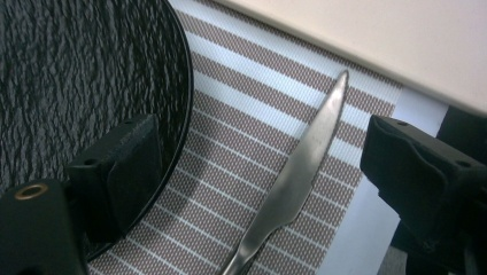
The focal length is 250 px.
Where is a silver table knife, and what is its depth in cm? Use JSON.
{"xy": [304, 172], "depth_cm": 14.8}
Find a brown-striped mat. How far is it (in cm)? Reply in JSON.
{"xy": [253, 109], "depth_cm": 15.9}
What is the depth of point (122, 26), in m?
0.159
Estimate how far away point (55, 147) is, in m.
0.155
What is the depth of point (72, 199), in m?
0.065
